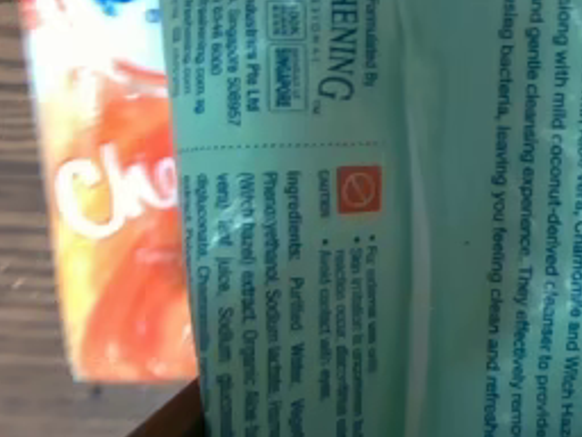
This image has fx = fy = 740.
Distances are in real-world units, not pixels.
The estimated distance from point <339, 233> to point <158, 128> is 0.051 m.
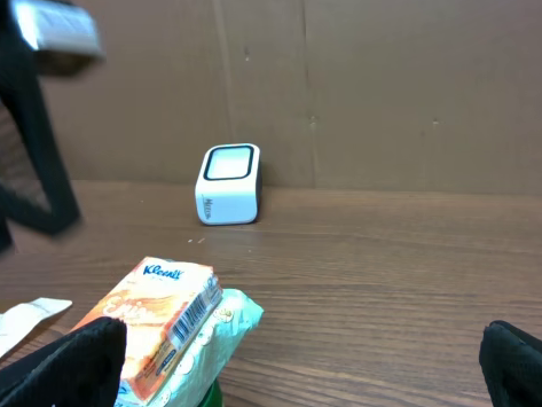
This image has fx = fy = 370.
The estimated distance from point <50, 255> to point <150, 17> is 0.404 m.
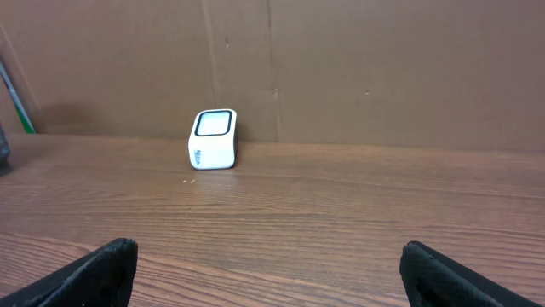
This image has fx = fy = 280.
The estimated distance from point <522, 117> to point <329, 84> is 0.358 m.
